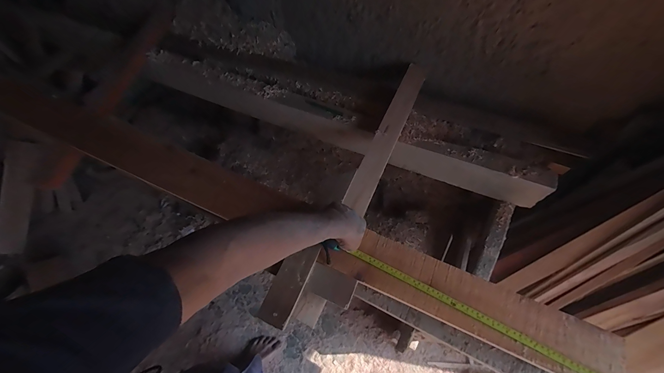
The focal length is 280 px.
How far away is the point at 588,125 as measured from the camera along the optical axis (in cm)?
83.2

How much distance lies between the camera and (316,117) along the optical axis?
87.2 centimetres

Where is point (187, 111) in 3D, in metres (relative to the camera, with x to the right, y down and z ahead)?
(-0.893, -0.462, 1.734)

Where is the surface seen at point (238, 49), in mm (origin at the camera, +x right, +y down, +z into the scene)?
(-338, -499, 1018)

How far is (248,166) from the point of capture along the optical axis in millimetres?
1441

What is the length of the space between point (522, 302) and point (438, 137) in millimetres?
499

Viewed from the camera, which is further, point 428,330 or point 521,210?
point 521,210

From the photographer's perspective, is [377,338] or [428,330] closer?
[428,330]

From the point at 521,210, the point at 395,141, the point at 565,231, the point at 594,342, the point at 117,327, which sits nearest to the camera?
the point at 117,327

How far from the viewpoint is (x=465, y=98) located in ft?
3.067

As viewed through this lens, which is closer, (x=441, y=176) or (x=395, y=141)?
(x=395, y=141)

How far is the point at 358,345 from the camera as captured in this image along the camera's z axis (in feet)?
3.881

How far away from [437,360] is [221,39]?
1.504m

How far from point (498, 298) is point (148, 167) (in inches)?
34.40

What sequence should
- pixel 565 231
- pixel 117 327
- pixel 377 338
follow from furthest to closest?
pixel 377 338, pixel 565 231, pixel 117 327

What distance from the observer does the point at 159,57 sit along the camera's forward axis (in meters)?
0.984

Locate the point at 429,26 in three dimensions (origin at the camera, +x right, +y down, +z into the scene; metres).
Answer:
(0.280, -0.463, 0.808)

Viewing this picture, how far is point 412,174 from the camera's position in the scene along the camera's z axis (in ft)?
4.395

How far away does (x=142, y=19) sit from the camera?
1062 mm

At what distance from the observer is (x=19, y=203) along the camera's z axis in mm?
1315

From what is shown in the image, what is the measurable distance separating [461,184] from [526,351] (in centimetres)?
46.2

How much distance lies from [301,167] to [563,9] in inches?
43.70

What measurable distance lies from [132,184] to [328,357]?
1.299m
